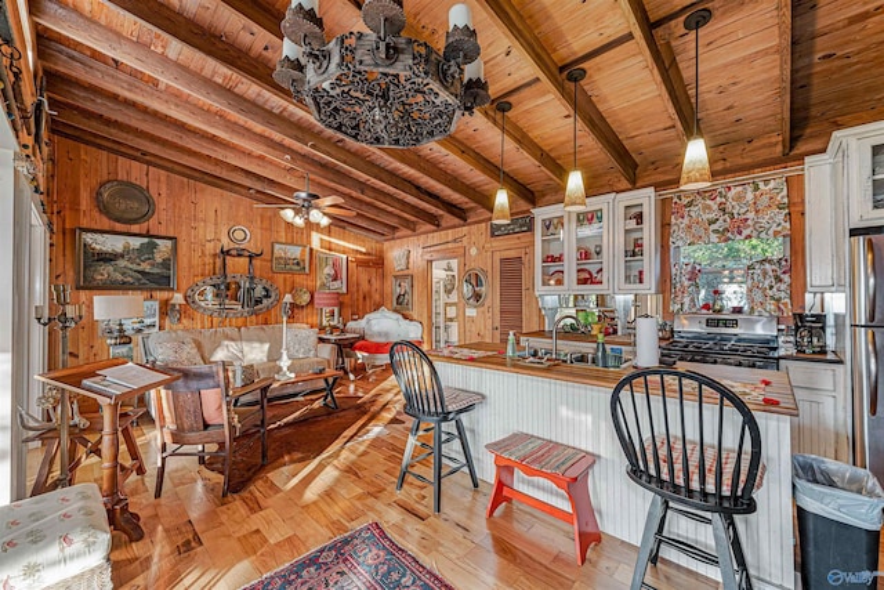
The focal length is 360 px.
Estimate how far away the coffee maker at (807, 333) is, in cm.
297.9
